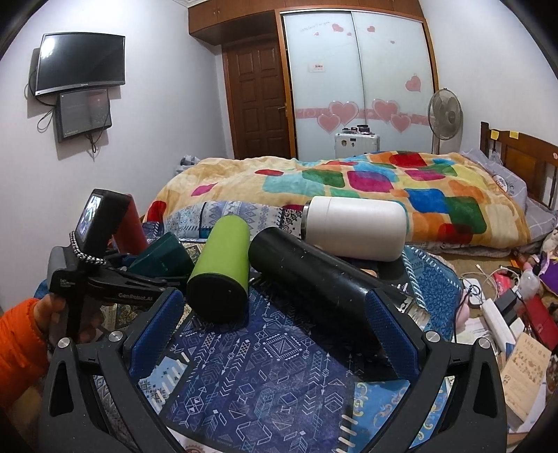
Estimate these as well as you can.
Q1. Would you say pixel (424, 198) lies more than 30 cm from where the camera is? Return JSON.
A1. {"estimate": true}

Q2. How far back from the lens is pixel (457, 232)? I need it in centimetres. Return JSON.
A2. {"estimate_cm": 47.8}

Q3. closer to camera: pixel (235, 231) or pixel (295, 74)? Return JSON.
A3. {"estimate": "pixel (235, 231)"}

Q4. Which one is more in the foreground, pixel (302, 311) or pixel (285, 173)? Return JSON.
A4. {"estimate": "pixel (302, 311)"}

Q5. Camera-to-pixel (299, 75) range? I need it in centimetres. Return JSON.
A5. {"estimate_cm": 167.8}

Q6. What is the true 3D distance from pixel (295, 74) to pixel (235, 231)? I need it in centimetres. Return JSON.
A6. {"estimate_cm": 207.6}

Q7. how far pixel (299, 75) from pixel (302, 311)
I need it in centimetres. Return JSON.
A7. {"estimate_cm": 216.9}

